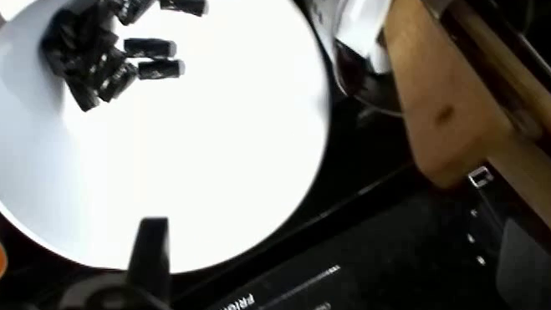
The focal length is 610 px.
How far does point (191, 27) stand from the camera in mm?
538

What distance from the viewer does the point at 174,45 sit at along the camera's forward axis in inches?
21.35

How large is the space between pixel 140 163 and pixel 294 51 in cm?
22.2

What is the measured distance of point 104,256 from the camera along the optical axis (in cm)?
52.3

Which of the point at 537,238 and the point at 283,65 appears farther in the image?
the point at 283,65

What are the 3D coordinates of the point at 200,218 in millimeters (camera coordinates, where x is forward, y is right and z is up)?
(565, -71, -59)

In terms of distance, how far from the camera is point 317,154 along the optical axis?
493mm

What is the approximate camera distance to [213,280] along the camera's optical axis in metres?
0.564

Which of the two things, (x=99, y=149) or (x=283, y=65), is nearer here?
(x=283, y=65)

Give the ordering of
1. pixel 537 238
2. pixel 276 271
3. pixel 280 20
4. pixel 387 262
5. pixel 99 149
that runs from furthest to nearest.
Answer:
pixel 99 149
pixel 276 271
pixel 387 262
pixel 280 20
pixel 537 238

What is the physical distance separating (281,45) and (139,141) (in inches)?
8.04

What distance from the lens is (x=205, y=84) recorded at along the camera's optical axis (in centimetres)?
57.1

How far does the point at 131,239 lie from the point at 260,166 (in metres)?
0.138

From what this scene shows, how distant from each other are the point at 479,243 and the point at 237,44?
259mm

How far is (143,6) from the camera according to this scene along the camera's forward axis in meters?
0.509

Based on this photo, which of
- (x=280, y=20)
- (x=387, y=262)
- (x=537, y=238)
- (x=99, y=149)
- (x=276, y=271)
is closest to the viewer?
(x=537, y=238)

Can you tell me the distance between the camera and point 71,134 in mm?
560

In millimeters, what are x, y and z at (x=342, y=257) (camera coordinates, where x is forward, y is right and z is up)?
(497, 53, -83)

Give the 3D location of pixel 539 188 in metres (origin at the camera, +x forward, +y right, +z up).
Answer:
(0.328, 0.134, -0.017)

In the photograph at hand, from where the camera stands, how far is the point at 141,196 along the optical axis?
22.80 inches

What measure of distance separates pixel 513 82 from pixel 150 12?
1.011 feet

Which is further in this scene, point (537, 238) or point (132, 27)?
point (132, 27)

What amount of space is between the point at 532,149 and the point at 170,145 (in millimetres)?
348
